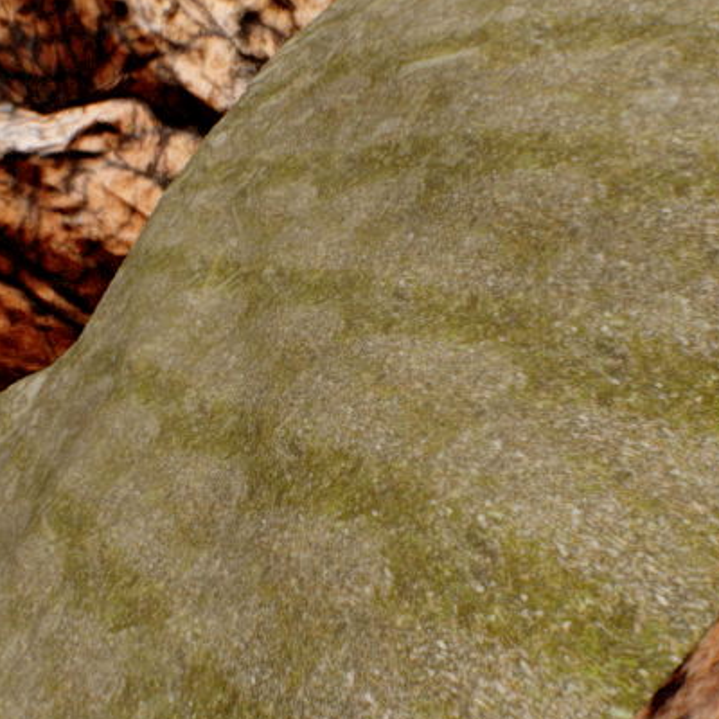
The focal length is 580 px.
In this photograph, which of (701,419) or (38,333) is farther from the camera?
(38,333)

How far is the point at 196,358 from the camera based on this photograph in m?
11.7

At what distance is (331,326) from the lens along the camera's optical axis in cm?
977

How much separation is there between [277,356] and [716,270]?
20.8 feet

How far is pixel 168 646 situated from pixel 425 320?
5.89 meters

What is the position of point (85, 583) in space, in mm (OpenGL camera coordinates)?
(-4669, -3816, -9256)

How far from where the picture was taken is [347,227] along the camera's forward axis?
11437 millimetres

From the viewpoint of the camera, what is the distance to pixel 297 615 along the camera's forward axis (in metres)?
6.41

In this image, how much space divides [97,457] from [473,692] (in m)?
8.88

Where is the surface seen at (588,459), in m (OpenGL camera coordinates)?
(2.47, -1.10, -6.44)

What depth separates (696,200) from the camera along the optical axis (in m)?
7.81

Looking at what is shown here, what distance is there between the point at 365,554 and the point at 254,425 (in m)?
3.53

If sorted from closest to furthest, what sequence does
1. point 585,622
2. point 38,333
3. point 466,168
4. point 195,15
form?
point 585,622 < point 466,168 < point 195,15 < point 38,333

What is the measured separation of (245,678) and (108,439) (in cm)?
666

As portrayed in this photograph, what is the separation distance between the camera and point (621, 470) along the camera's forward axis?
20.7ft

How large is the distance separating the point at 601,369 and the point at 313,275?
18.5 feet

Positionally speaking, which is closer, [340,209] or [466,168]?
[466,168]

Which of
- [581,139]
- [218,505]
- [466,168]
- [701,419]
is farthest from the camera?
[466,168]

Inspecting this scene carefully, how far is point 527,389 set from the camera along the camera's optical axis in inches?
288

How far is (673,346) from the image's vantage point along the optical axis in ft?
23.3

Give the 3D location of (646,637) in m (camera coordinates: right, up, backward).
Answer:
(2.52, -2.47, -5.21)

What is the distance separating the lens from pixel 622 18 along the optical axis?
1081cm

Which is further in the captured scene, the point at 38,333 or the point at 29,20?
the point at 38,333
